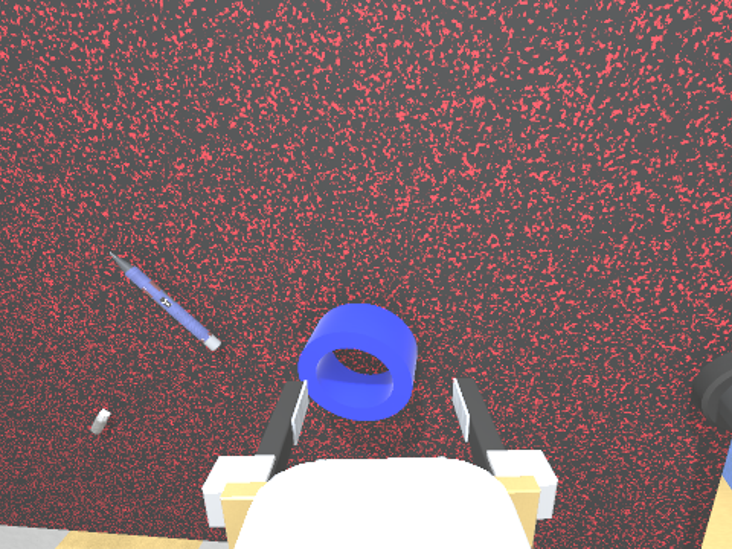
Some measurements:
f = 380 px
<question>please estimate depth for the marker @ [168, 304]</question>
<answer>41.9 cm</answer>
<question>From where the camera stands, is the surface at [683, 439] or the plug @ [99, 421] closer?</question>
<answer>the surface at [683, 439]</answer>
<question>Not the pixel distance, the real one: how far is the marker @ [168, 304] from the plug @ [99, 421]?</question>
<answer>27.6 cm</answer>
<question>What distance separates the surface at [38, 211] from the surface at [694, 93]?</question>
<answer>58.6 cm</answer>
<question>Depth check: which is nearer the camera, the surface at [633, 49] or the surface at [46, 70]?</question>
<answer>the surface at [633, 49]</answer>
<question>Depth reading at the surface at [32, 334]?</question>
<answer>51.1 cm</answer>
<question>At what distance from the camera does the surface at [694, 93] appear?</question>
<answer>23.8 cm</answer>
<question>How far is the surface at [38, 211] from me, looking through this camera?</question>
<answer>41.0 cm</answer>
